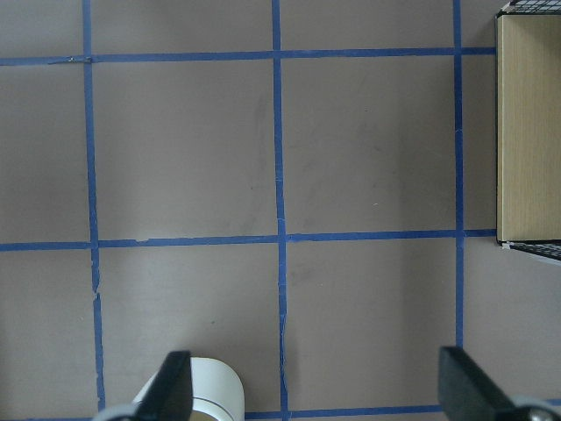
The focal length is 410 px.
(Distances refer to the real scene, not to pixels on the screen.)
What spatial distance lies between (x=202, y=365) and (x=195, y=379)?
0.043 metres

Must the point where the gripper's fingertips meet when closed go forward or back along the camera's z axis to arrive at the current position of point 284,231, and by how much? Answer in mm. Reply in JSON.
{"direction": "forward", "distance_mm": 371}

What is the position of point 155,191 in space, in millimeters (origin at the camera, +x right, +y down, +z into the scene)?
(-168, -21, 523)

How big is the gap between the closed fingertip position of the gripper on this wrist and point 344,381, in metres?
0.428

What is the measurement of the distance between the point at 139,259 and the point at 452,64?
47.8 cm

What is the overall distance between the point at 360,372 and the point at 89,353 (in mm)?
362

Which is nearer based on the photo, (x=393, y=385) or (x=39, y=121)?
(x=39, y=121)

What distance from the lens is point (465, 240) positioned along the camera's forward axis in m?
0.537

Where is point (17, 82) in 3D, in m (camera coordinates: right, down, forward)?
(-0.339, -0.159, 0.508)

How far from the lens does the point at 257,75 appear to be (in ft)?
1.698

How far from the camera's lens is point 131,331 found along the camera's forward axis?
535 mm

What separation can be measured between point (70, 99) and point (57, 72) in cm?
3.7

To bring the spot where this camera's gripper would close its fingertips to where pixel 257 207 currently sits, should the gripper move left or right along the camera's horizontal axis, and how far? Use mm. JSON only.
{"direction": "left", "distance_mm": 48}

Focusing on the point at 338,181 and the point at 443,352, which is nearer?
the point at 443,352

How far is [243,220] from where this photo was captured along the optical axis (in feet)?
1.733

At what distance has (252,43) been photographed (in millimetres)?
515

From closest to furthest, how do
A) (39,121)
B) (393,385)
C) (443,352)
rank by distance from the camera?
(443,352) < (39,121) < (393,385)

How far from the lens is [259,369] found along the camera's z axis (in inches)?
21.31

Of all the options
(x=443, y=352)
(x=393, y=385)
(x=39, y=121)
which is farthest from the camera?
(x=393, y=385)

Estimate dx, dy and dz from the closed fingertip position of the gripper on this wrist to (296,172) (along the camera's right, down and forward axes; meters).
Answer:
(0.003, -0.106, 0.366)

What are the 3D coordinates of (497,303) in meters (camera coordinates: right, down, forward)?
(0.284, 0.129, 0.543)

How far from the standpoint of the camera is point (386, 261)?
53.6 cm

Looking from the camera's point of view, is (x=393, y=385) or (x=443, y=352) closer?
(x=443, y=352)

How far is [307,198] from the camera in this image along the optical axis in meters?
0.529

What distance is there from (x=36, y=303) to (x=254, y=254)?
0.293 m

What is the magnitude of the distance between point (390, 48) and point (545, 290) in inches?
15.08

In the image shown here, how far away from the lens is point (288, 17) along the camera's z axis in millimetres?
514
